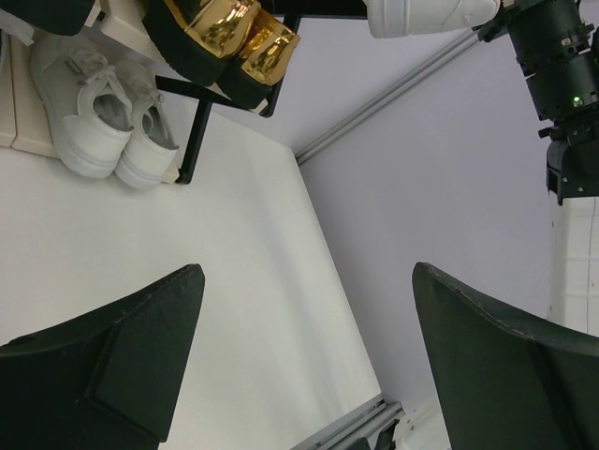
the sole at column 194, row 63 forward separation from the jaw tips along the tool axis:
0.28 meters
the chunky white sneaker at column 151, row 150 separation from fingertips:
0.41 meters
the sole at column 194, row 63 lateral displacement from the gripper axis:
left by 0.11 meters
